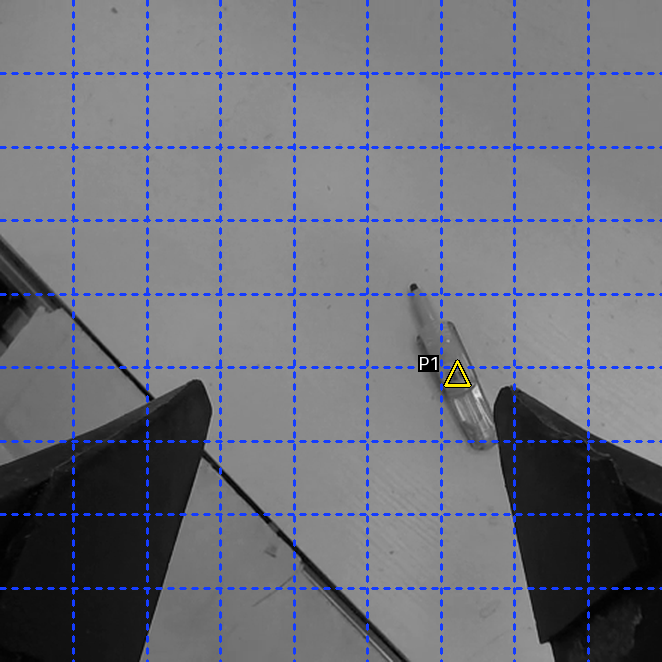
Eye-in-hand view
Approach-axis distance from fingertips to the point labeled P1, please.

11.8 centimeters

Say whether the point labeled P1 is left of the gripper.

Nope

